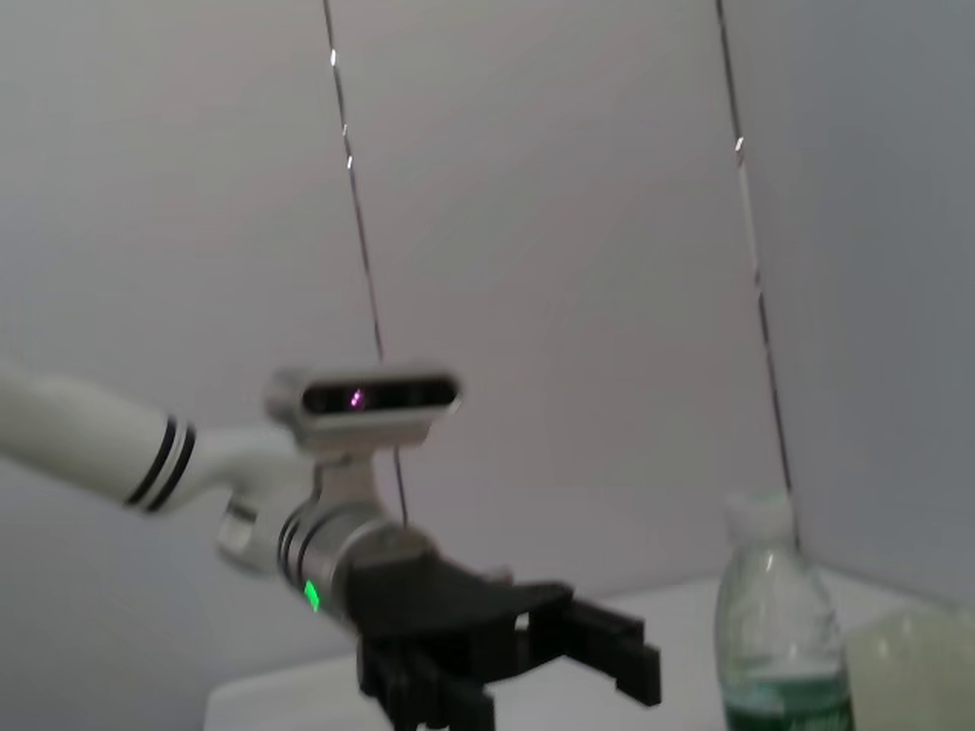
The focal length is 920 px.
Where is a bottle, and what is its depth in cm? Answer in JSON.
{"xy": [783, 681], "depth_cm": 42.2}
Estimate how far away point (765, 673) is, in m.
0.425
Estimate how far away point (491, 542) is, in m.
0.911
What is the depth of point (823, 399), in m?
0.902
